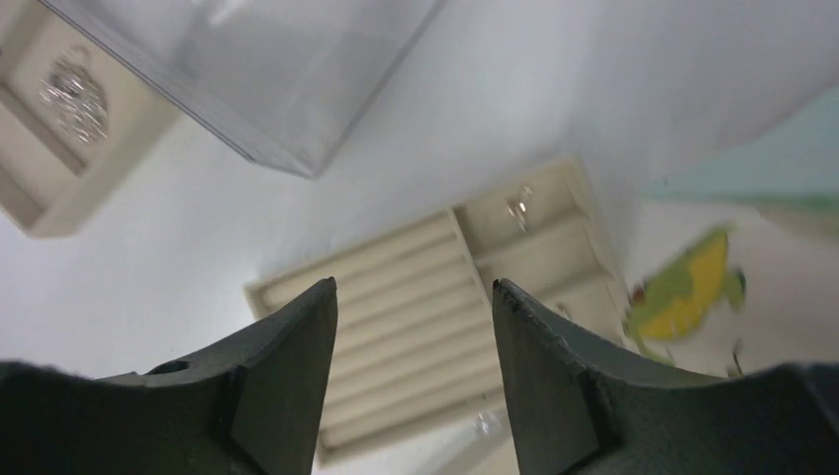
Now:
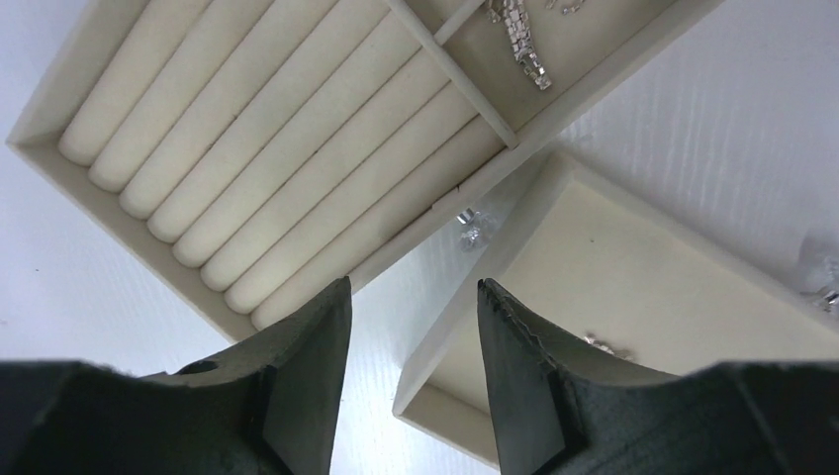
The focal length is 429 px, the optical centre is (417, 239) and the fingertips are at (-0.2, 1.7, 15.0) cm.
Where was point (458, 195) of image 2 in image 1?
[483, 401]
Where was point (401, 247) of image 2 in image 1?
[426, 425]
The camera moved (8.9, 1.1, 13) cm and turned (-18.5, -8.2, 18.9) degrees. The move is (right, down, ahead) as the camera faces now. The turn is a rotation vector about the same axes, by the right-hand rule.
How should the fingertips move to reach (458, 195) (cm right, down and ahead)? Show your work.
Same point in image 1: (483, 401)
Lens distortion: small
Without the rotation = (483, 401) rotated by (18.5, 8.2, -18.9) degrees = (568, 222)
Parallax in x = 568 - 458 = 110 px
Pixels from centre = 568 - 417 = 151 px
Depth = (focal length * move right - pixels from centre * move ahead) / parallax = (429 * 8.9 - 151 * 13) / 110 = (3818.1 - 1963) / 110 = 1855.1 / 110 = 16.9 cm
Right of the camera = (x - centre x) * depth / focal length = (458 - 417) * 16.9 / 429 = 1.6 cm
Down from the camera = (y - centre y) * depth / focal length = (195 - 239) * 16.9 / 429 = -1.7 cm
Offset = (right, down, depth) - fingertips = (1.6, -1.7, 16.9) - (-0.2, 1.7, 15.0) = (1.8, -3.4, 1.9) cm
Between the fingers? no
